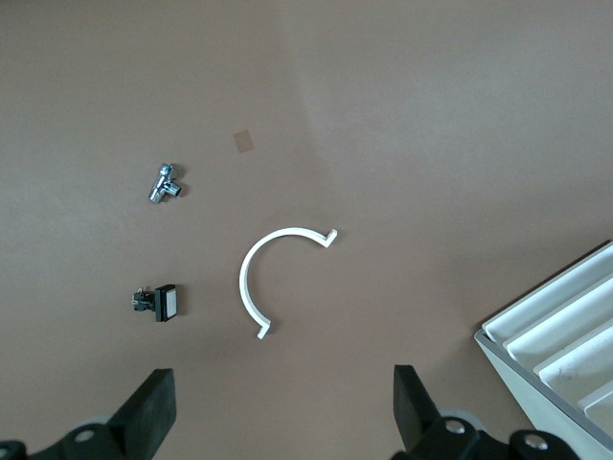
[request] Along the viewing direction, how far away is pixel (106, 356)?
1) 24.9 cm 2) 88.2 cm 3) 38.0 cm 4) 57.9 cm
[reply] 4)
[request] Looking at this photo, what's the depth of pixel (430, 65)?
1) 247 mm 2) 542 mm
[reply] 2)
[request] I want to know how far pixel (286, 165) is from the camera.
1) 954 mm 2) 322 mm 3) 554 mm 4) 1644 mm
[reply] 3)
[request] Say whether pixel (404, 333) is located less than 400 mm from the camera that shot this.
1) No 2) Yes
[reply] 1)
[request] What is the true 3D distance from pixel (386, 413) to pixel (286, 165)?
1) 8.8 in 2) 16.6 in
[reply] 2)
